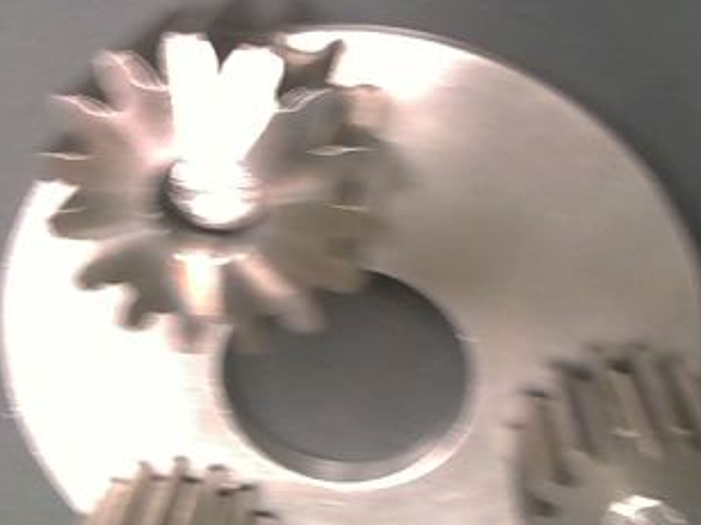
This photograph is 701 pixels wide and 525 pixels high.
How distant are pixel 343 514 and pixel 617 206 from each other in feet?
0.28

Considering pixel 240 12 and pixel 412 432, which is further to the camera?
pixel 412 432

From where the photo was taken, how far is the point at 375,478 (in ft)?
0.60

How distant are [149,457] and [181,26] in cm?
8.9

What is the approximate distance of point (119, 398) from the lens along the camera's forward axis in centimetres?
17.7

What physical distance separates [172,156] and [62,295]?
4.2 cm

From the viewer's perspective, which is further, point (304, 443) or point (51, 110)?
point (304, 443)

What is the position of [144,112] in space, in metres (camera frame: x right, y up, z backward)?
(-0.034, 0.025, -0.144)

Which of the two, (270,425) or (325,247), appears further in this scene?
(270,425)

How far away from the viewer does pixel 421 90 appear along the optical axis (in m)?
0.15

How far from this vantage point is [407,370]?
17.3 cm

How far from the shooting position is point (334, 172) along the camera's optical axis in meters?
0.15

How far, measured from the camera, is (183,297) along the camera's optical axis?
0.504 ft

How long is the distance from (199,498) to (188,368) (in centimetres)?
2.5

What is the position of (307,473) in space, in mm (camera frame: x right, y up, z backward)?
(-9, -43, -181)

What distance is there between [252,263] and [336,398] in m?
0.04

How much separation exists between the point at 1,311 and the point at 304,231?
2.66 inches

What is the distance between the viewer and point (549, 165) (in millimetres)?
152

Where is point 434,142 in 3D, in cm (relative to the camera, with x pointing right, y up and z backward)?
(1.4, 2.1, -15.0)

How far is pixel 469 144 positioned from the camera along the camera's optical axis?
0.15 m

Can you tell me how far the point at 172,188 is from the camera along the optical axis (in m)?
0.15
